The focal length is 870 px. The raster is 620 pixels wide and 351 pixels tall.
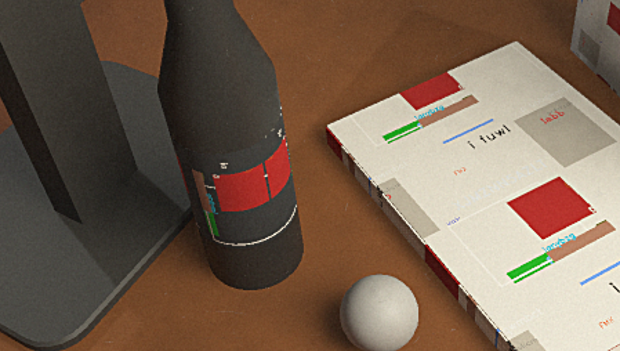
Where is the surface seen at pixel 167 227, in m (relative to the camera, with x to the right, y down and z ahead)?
(-0.089, 0.032, 0.542)

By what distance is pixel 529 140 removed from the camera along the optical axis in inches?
21.81

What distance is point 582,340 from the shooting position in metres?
0.450

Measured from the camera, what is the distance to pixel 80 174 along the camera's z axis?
0.533m

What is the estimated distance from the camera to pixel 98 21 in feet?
2.362

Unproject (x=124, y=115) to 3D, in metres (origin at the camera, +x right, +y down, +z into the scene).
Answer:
(-0.132, -0.043, 0.620)

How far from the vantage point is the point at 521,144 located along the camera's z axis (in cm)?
55.2

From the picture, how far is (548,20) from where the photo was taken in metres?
0.663

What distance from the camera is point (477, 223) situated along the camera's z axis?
20.13 inches

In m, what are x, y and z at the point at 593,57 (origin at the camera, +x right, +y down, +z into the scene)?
(0.199, -0.083, 0.611)

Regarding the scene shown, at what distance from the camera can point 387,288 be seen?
0.454 meters

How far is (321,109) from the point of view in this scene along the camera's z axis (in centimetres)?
61.8
